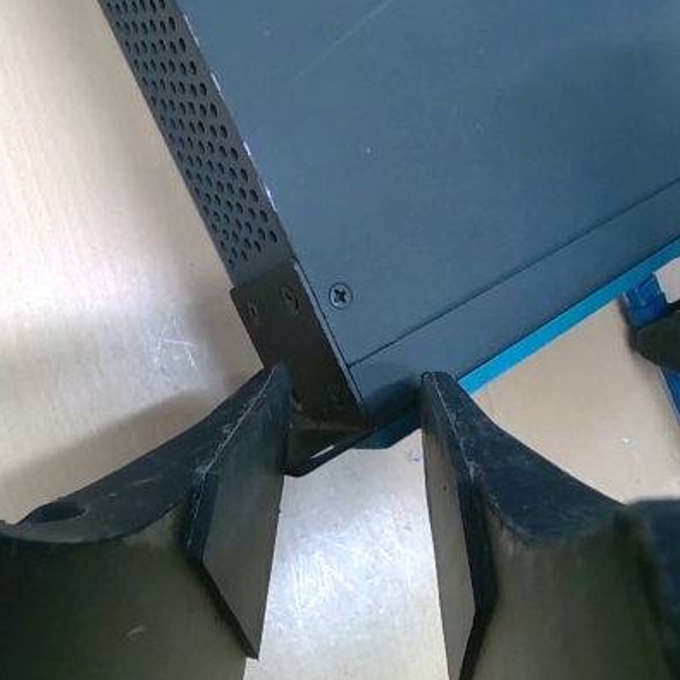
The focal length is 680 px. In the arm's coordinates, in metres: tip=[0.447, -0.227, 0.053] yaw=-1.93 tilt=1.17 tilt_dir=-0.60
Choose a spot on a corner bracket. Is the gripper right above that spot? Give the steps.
Corner bracket: pixel (290, 312)
Going straight down, the gripper lands at: (352, 383)
Gap right in the picture ~ -0.011 m
Gap up in the picture ~ 0.016 m
Picture right, in the arm's axes = (cos(yaw), sin(yaw)) = (cos(-1.93), sin(-1.93)) = (-0.352, -0.936)
Picture up, in the arm's axes = (-sin(yaw), cos(yaw)) = (0.936, -0.352)
Move = gap right * picture right + gap up * picture up = -0.011 * (-0.352, -0.936) + 0.016 * (0.936, -0.352) = (0.019, 0.005) m
Target = tip + move = (0.447, -0.227) + (0.019, 0.005) = (0.466, -0.222) m
Distance to move = sqrt(0.019**2 + 0.005**2) = 0.01965 m
Lined up (within 0.02 m)? 0.01965 < 0.02, so yes
